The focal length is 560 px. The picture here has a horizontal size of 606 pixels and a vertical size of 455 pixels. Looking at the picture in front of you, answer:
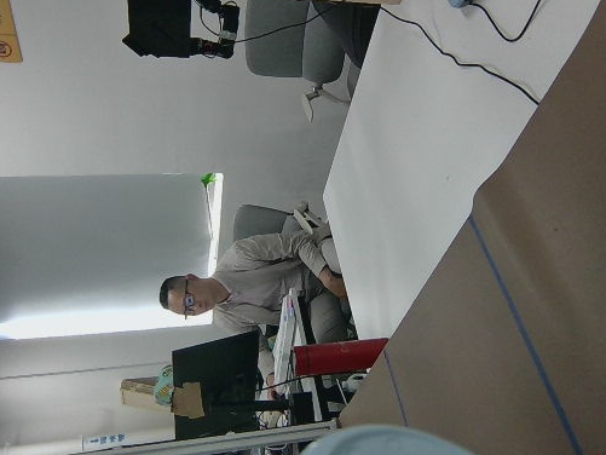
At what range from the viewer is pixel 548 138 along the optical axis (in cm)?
57.2

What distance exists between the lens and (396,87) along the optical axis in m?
1.184

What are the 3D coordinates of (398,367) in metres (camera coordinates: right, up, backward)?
(0.167, -0.243, -0.984)

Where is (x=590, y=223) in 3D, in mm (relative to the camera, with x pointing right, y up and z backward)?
(272, 4, -524)

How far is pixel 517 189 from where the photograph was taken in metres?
0.628

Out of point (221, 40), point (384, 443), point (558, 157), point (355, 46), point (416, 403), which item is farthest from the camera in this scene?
point (355, 46)

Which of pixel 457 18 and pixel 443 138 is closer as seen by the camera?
pixel 457 18

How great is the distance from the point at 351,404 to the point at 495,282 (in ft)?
2.155

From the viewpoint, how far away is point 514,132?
2.615 feet

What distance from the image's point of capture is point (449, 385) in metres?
0.812

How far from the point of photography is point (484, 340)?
71.4cm

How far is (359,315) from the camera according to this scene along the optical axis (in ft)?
4.798

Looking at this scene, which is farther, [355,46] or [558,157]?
[355,46]

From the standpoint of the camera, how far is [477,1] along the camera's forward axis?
0.871 metres

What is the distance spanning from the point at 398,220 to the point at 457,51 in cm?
39.4

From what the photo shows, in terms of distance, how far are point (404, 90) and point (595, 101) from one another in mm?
663

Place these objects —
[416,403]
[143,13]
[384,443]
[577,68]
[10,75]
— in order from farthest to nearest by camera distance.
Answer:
[10,75] > [143,13] > [416,403] > [577,68] > [384,443]

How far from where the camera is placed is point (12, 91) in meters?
2.622

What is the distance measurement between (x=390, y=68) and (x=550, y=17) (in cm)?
52.2

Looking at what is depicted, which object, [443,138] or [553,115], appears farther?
[443,138]

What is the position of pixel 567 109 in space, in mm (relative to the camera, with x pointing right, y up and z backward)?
(262, 116, -542)

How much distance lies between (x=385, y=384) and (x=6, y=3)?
7.325 ft

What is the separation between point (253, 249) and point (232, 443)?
4.519 ft
